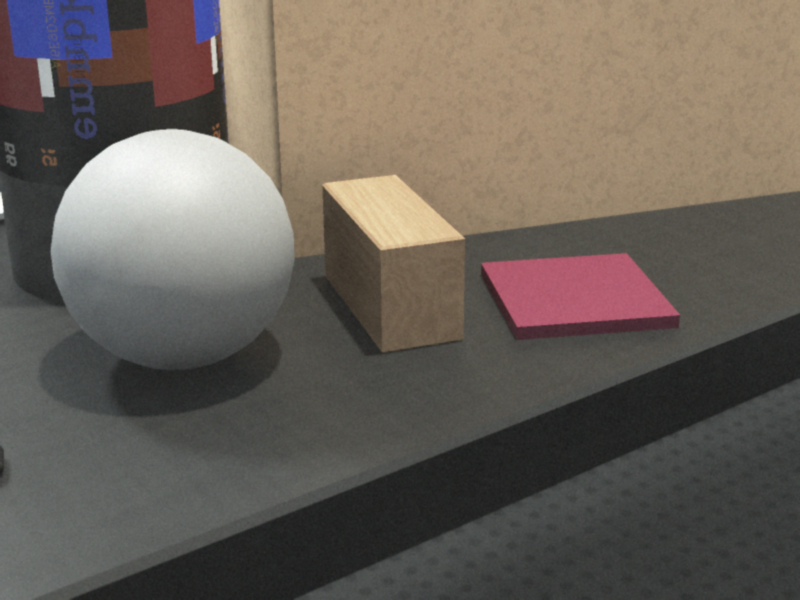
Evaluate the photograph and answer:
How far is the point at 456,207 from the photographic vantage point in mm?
437

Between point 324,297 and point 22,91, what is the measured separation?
0.366ft

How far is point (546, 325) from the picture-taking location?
0.363 meters

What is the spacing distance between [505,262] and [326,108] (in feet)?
0.259

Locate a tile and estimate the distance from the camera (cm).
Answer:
(577,296), 38.1 cm

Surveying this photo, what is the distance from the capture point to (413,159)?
424mm

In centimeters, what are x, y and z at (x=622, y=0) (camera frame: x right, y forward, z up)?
(7.8, 42.7, 10.5)

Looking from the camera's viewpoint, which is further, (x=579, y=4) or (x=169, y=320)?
(x=579, y=4)

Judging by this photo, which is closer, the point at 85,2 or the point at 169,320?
the point at 169,320

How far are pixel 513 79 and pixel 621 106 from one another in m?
0.045

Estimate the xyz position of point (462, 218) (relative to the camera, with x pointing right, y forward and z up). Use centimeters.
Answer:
(2.3, 44.0, 2.9)

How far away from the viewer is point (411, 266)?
34.7cm

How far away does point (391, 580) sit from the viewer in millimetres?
1359

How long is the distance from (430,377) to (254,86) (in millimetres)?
146

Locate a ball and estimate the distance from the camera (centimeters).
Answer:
[172, 249], 30.8 centimeters

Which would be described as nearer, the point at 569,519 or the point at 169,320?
the point at 169,320

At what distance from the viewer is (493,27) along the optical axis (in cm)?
41.5

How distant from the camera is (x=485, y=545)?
4.651ft

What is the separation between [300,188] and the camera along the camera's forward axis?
0.415 metres
